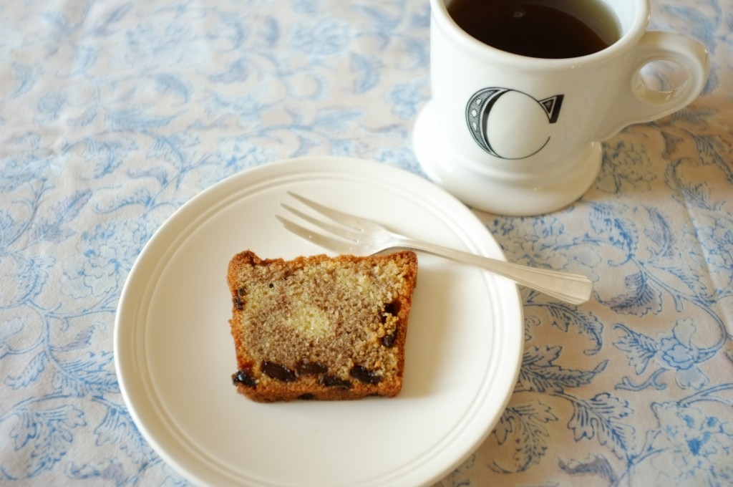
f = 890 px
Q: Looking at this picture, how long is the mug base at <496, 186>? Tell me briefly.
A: The object referred to as the mug base at <496, 186> is roughly 0.082 meters long.
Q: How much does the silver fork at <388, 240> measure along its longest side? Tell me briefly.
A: The actual length of the silver fork at <388, 240> is close to 0.143 meters.
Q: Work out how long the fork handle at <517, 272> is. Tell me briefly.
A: Measured end to end, the fork handle at <517, 272> is approximately 0.084 meters.
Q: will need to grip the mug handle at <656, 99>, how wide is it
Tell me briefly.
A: A gripper closing on the mug handle at <656, 99> needs an opening of about 0.032 meters.
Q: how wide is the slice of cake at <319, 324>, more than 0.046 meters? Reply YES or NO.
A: YES
